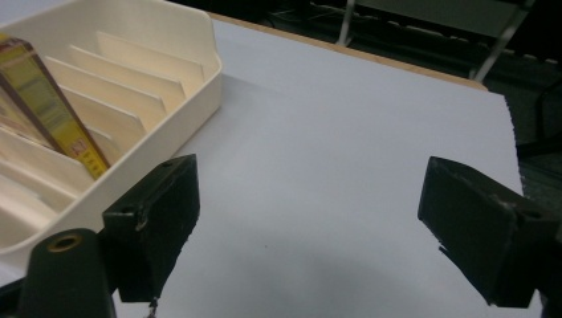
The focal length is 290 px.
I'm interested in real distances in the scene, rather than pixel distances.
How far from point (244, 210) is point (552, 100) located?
1930 millimetres

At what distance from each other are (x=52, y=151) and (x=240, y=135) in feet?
0.499

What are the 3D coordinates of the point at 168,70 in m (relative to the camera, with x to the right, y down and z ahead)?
(-0.105, -0.083, 0.271)

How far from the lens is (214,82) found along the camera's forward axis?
268 mm

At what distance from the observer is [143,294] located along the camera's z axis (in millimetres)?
68

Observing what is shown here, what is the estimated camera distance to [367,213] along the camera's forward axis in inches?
9.47

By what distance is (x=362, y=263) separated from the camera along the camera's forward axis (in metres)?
0.213

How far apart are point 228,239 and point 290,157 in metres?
0.098

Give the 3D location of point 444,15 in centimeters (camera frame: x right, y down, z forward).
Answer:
(82.8, -72.4, 144.2)

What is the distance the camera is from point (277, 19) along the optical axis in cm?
196.6

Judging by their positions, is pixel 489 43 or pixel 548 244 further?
pixel 489 43

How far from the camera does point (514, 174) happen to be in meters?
0.281

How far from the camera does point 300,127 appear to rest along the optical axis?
304mm

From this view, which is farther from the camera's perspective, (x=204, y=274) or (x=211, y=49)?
(x=211, y=49)

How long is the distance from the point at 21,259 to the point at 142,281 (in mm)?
148

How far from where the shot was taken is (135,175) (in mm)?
212

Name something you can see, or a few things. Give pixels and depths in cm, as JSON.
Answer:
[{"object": "tray", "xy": [191, 100], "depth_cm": 24.3}]

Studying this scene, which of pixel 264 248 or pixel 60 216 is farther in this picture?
pixel 264 248
